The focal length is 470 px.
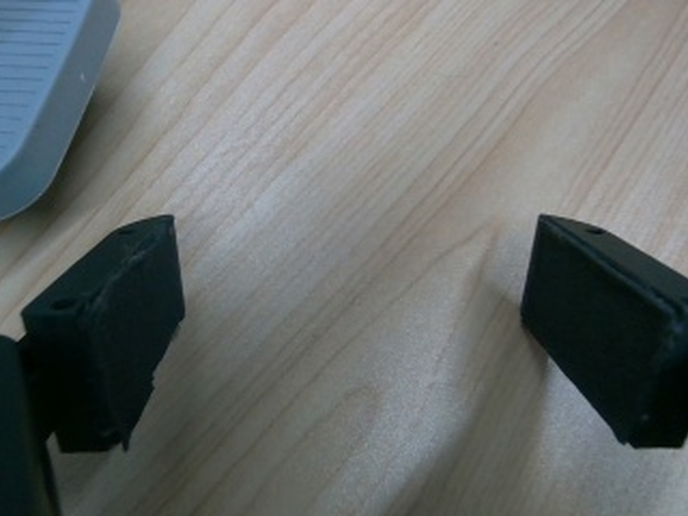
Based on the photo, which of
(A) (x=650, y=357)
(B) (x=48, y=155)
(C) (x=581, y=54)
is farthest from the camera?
(C) (x=581, y=54)

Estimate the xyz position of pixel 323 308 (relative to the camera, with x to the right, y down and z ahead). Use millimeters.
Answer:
(-5, 11, 103)

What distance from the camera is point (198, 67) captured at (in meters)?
0.131

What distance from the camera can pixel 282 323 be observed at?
0.332 feet

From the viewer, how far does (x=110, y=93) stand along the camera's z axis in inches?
4.93

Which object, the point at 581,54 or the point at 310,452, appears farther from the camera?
the point at 581,54

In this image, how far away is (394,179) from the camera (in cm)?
11.9

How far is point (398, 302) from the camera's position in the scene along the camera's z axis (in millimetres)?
105

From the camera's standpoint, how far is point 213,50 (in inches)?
5.27

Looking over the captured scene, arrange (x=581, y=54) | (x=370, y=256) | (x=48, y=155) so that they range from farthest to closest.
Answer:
(x=581, y=54) → (x=370, y=256) → (x=48, y=155)

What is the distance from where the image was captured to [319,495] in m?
0.088

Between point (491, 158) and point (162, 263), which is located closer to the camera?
point (162, 263)

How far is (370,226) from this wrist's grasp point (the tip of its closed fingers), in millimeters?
10

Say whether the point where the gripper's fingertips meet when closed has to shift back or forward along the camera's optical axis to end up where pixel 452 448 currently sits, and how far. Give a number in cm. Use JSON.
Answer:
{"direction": "back", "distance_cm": 1.9}

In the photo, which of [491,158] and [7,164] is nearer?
[7,164]

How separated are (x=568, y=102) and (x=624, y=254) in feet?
0.245

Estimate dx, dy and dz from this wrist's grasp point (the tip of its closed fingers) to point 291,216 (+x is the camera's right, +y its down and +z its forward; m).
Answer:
(-0.017, -0.012, 0.000)

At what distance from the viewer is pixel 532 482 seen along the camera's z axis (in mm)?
91

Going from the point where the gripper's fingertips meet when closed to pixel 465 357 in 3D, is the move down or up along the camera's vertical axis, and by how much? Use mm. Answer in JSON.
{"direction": "down", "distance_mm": 19}

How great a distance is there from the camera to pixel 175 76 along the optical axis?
0.423 ft

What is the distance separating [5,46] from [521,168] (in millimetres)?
119

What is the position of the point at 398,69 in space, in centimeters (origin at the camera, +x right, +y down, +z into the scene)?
(1.6, -5.4, 13.4)

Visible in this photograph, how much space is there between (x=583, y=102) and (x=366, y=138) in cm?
6.3

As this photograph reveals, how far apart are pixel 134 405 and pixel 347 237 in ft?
0.192

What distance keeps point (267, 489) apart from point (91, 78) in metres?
0.092

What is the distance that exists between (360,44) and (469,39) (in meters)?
0.033

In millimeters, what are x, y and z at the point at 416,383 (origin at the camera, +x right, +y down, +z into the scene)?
(15, 26, 98)
